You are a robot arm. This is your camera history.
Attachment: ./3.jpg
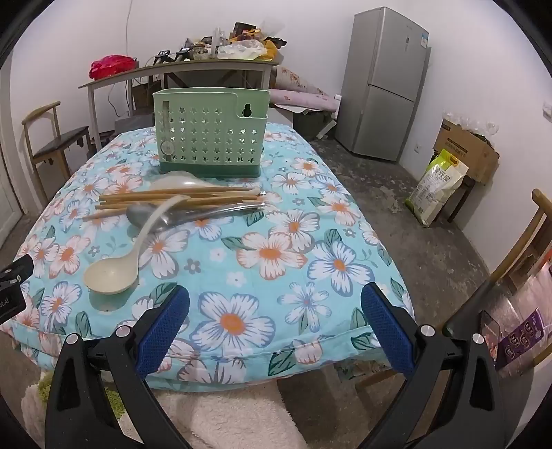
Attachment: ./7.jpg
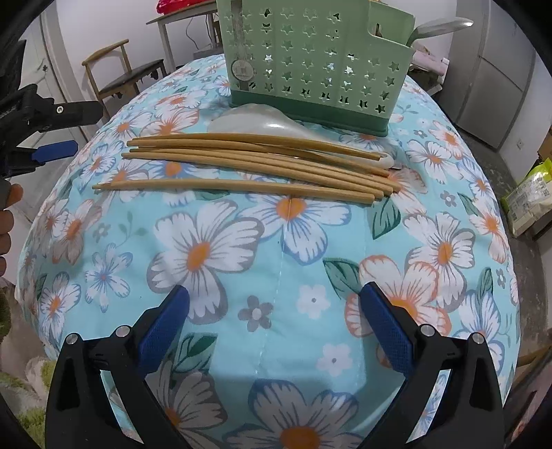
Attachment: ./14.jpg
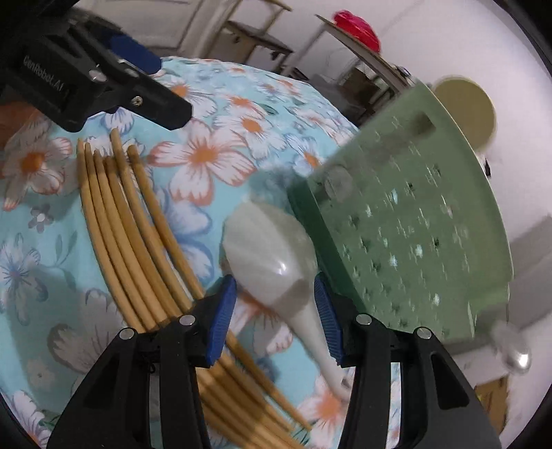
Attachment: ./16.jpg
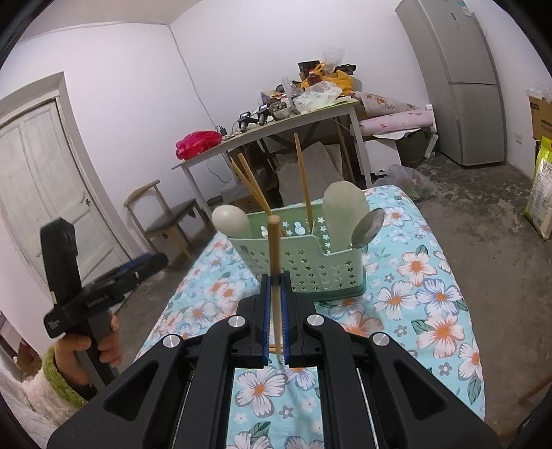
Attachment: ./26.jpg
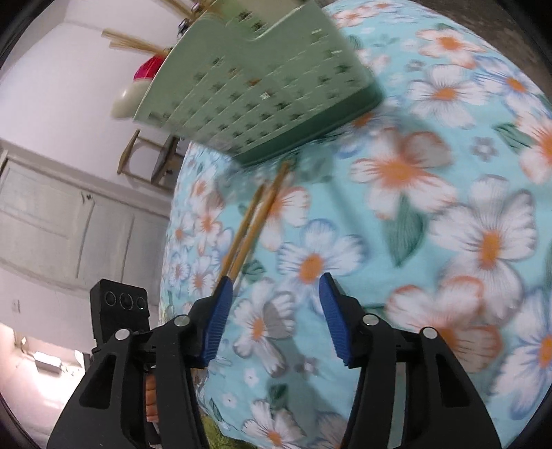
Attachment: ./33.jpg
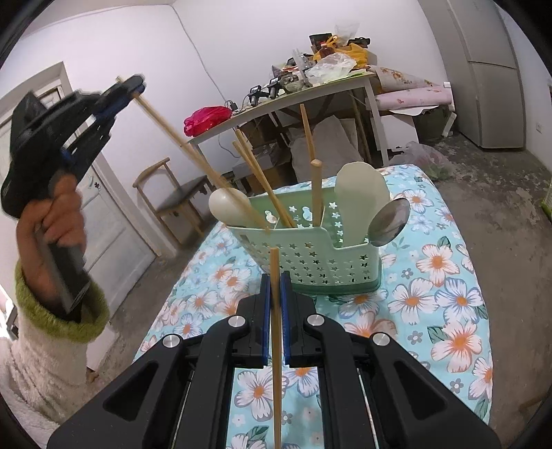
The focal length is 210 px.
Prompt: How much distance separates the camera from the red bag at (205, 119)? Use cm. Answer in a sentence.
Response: The camera sees the red bag at (205, 119) at a depth of 109.7cm.

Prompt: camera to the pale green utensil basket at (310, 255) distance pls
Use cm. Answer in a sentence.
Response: In this image, the depth of the pale green utensil basket at (310, 255) is roughly 23.9cm.

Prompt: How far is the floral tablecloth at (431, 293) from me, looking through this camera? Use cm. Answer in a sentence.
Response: Relative to the camera, the floral tablecloth at (431, 293) sits at a depth of 20.5cm.

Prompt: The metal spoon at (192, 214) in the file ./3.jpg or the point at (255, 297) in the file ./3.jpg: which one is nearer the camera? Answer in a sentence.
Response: Comparing how far the metal spoon at (192, 214) in the file ./3.jpg and the point at (255, 297) in the file ./3.jpg are from the camera, the nearer is the point at (255, 297) in the file ./3.jpg.

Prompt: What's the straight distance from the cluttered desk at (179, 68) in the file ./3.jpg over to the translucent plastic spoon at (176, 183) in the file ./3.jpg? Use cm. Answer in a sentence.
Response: Taking depth into account, the cluttered desk at (179, 68) in the file ./3.jpg and the translucent plastic spoon at (176, 183) in the file ./3.jpg are 96.2cm apart.

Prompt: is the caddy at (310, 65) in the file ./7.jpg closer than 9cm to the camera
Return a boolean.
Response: False

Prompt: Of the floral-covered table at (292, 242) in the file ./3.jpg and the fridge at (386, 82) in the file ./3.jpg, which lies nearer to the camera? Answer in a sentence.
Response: In the comparison between the floral-covered table at (292, 242) in the file ./3.jpg and the fridge at (386, 82) in the file ./3.jpg, the closer to the camera is the floral-covered table.

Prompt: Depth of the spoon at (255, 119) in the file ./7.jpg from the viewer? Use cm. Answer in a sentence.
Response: In camera coordinates, the spoon at (255, 119) in the file ./7.jpg has a depth of 16.3cm.

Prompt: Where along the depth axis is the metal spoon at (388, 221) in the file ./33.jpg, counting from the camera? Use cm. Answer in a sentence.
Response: Along the camera's viewing axis, the metal spoon at (388, 221) in the file ./33.jpg is 15.9cm out.

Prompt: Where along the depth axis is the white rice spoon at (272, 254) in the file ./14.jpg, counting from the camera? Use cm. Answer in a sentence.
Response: The white rice spoon at (272, 254) in the file ./14.jpg lies at roughly 13.1cm from the camera.

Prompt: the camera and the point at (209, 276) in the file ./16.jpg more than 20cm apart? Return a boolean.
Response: True

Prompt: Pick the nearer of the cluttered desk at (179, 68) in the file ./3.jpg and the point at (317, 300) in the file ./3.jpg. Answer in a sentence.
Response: Comparing how far the cluttered desk at (179, 68) in the file ./3.jpg and the point at (317, 300) in the file ./3.jpg are from the camera, the nearer is the point at (317, 300) in the file ./3.jpg.

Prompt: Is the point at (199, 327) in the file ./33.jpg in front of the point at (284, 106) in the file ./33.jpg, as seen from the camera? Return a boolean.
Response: True

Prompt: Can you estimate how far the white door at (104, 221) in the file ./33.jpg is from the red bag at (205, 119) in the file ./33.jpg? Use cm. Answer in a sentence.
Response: The distance of the red bag at (205, 119) in the file ./33.jpg from the white door at (104, 221) in the file ./33.jpg is about 119.5cm.

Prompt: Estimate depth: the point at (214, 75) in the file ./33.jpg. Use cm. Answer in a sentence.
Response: The range from the camera to the point at (214, 75) in the file ./33.jpg is 200.7cm.

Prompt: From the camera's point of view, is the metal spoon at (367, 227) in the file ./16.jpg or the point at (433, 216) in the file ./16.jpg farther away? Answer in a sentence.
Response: In terms of distance to the camera, between the point at (433, 216) in the file ./16.jpg and the metal spoon at (367, 227) in the file ./16.jpg the larger belongs to the point at (433, 216) in the file ./16.jpg.

